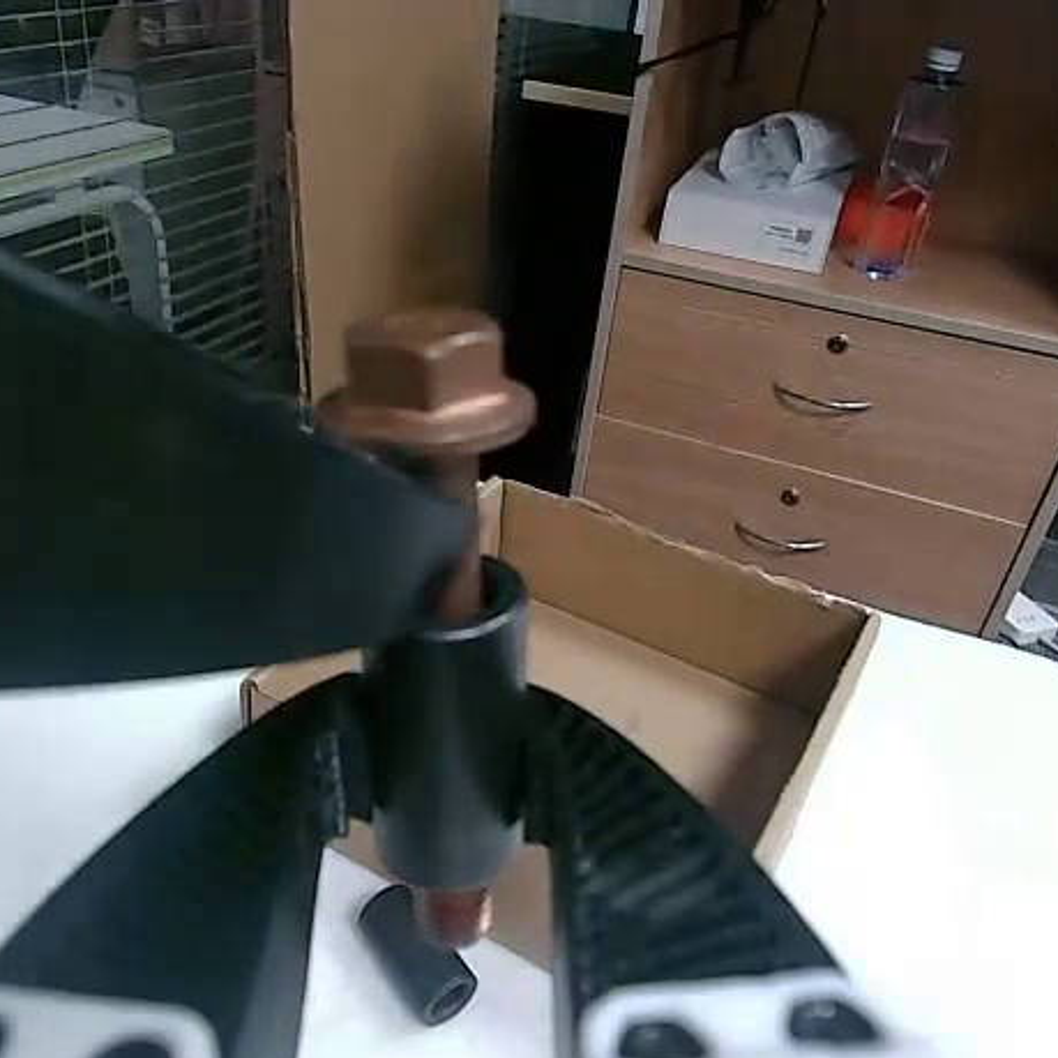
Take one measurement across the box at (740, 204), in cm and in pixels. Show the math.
Real span ≈ 17.8 cm
Endpoints: (672, 191), (835, 223)
Apparent span = √((835 - 672)² + (223 - 191)²) = 166 px
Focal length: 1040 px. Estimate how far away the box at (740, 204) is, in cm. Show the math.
Depth = focal length × real span / apparent span = 1040 × 17.8 / 166 = 111.5 cm
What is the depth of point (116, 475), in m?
0.07
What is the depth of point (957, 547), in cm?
117.8
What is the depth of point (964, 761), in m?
0.38
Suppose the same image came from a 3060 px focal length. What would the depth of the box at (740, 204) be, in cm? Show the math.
Depth = focal length × real span / apparent span = 3060 × 17.8 / 166 = 328.1 cm
